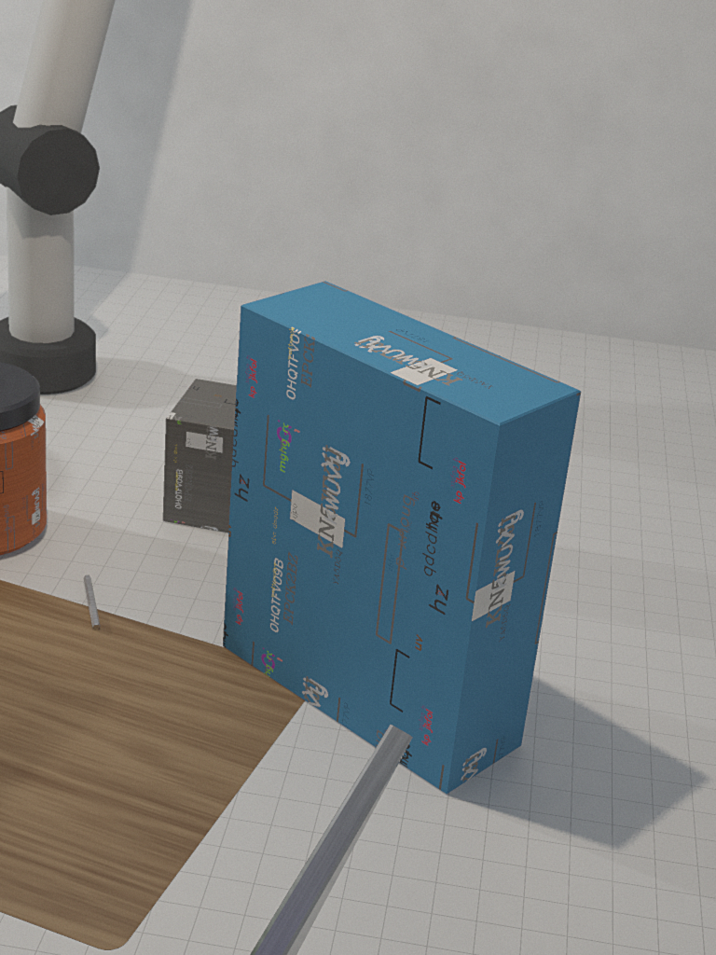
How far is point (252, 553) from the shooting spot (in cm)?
80.3

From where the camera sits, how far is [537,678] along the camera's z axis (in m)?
0.84

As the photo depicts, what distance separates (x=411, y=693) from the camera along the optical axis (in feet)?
2.45

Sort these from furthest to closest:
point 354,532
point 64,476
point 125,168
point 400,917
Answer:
point 125,168 → point 64,476 → point 354,532 → point 400,917

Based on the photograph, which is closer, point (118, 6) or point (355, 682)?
point (355, 682)

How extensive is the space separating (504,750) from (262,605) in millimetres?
147

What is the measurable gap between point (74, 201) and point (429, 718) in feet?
1.62

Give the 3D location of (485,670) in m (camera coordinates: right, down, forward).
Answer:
(0.061, 0.092, 0.730)

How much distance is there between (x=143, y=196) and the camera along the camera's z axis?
1.30m

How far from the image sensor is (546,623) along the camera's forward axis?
89.5 centimetres

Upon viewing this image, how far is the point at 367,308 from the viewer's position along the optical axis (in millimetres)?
761

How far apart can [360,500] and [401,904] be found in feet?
0.61

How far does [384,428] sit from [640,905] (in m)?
0.25

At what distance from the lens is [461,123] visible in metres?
1.24

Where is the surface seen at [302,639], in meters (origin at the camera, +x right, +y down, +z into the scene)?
(-0.029, 0.084, 0.794)

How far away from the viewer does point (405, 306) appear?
1.31 metres

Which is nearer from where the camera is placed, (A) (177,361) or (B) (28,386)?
(B) (28,386)

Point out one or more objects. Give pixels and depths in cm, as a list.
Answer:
- box [393, 523]: 72.0 cm
